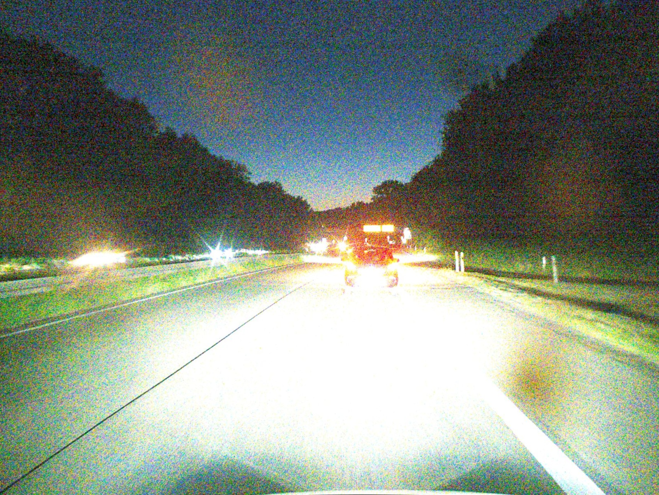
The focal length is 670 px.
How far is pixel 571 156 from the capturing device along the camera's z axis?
39774mm

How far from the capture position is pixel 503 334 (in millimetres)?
11687

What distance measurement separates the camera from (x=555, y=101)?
4258 centimetres

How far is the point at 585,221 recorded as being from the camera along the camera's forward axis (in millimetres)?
41180

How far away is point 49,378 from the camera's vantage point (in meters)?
7.82

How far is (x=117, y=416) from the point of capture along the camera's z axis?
596 centimetres

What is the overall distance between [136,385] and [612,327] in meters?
8.32

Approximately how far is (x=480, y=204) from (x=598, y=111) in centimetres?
1694

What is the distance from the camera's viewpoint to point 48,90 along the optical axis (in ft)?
170

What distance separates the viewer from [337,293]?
2136 cm

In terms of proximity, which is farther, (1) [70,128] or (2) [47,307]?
(1) [70,128]

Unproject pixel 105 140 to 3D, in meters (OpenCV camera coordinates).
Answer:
(-18.55, -8.44, 55.98)

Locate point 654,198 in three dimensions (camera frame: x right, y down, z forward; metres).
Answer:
(17.35, -2.50, 34.75)

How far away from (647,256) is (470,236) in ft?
85.5

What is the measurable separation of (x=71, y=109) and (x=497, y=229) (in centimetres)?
3579

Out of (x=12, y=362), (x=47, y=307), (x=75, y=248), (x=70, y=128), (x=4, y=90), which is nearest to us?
(x=12, y=362)

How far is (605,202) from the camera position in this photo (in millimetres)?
39550

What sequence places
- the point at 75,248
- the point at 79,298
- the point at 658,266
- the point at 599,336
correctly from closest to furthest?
the point at 599,336 → the point at 79,298 → the point at 658,266 → the point at 75,248

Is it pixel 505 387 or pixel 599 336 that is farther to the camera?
pixel 599 336

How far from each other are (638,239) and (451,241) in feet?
126

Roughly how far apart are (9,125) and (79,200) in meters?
28.3

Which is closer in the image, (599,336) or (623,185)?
(599,336)

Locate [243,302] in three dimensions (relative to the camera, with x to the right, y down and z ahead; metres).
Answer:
(-2.26, 1.38, 17.57)
